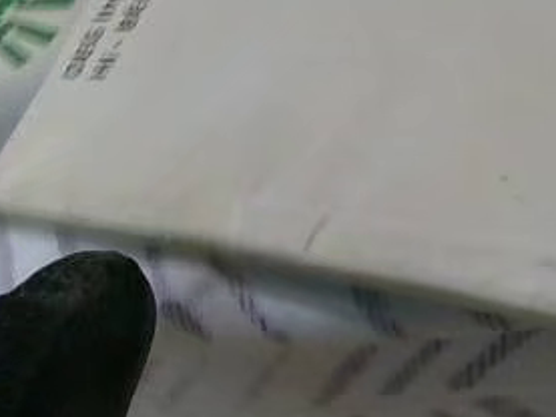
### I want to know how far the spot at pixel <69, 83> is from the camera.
Somewhere near 14.1 centimeters.

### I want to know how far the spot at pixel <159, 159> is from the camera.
Somewhere near 12.0 centimeters.

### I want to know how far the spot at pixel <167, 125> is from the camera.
Somewhere near 12.2 centimeters.

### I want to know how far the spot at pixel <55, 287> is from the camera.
Somewhere near 8.7 centimeters.

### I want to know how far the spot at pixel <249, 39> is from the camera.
Somewhere near 12.0 centimeters.

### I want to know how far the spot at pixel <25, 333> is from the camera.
Somewhere near 7.6 centimeters.

